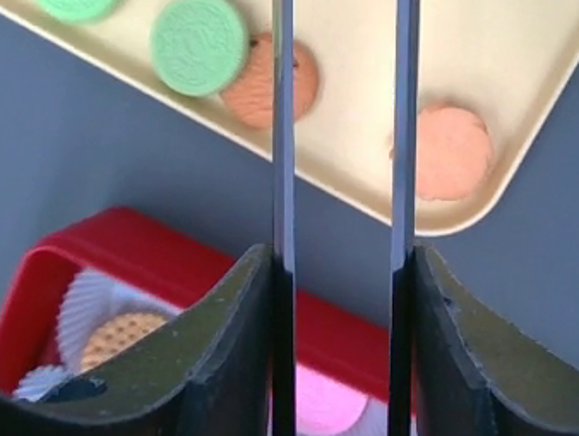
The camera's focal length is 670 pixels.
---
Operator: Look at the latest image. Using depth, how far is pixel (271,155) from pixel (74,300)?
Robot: 10.5 centimetres or so.
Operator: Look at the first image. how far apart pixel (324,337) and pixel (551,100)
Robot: Close to 13.7 centimetres.
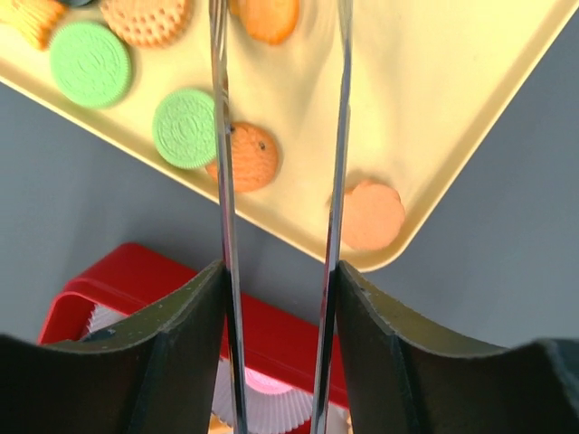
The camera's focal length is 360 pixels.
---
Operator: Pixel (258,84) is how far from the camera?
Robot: Roughly 20.1 centimetres from the viewpoint.
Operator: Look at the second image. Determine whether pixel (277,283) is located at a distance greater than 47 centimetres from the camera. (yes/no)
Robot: no
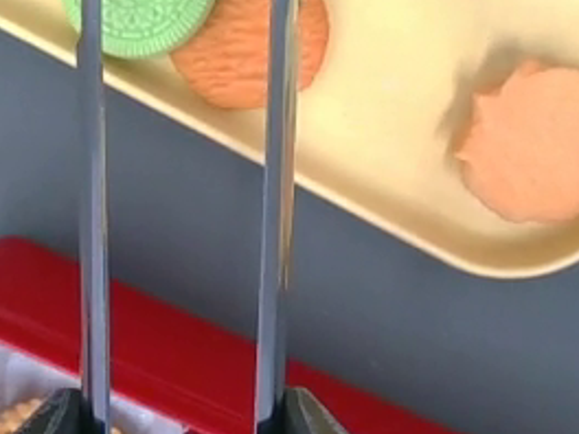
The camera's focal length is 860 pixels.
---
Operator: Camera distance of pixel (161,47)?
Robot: Around 22.6 centimetres.
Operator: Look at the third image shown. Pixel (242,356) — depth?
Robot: It's about 24.3 centimetres away.
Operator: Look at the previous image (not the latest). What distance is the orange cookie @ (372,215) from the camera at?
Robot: 20.6 centimetres.
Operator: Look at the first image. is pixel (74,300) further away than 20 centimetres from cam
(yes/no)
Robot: yes
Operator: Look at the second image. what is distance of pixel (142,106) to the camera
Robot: The depth is 20.5 centimetres.
